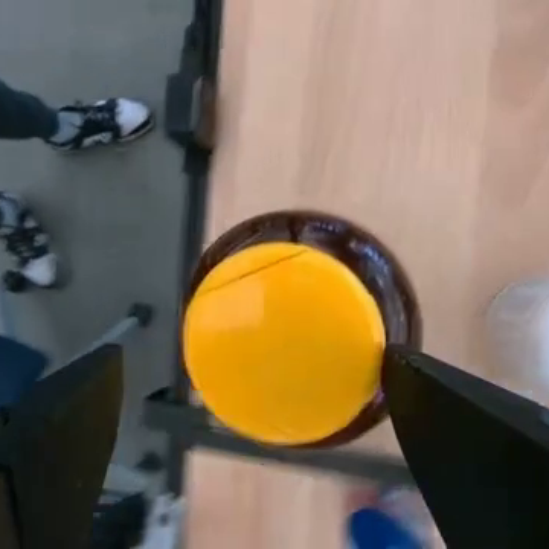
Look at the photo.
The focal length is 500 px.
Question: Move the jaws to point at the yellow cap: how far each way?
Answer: Right 0.2 inches; up 0.3 inches.

